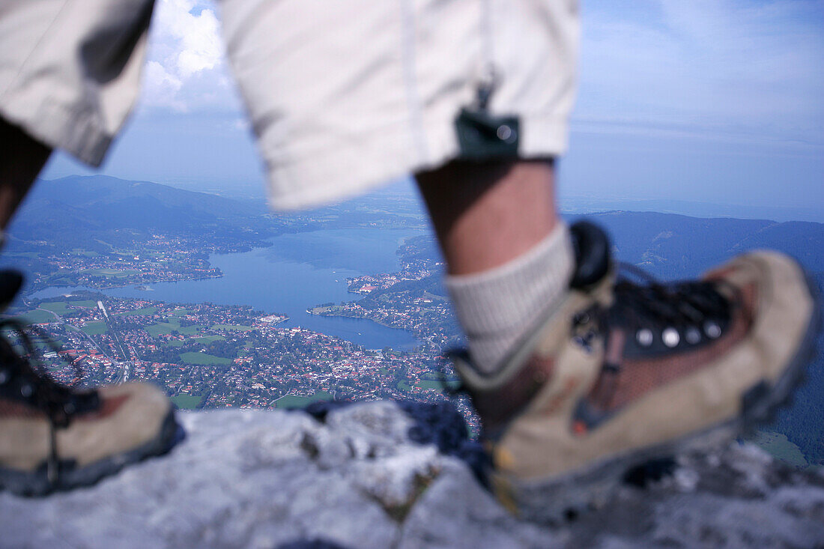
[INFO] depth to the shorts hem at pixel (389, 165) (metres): 0.446
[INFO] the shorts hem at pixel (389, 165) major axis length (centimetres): 24.2
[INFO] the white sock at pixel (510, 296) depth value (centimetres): 47.0
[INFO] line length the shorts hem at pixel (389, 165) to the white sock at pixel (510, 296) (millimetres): 148
